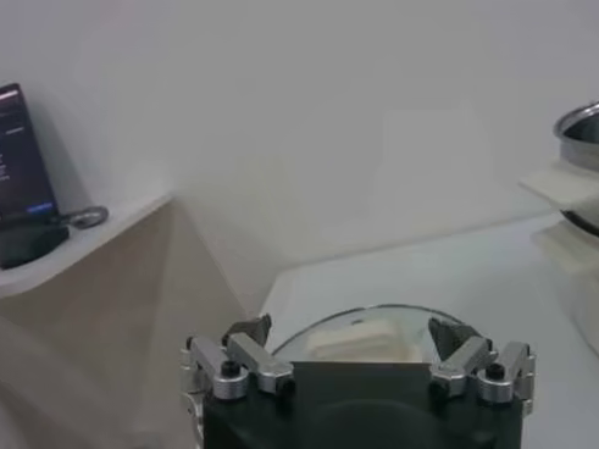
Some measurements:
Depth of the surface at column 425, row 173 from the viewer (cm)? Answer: 69.0 cm
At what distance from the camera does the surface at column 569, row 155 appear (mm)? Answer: 309 mm
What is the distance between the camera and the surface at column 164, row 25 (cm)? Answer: 69.6 cm
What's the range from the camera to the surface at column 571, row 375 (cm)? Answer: 36.0 cm
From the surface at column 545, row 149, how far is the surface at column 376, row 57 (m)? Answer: 0.323 m
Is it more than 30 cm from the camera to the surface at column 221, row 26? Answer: yes
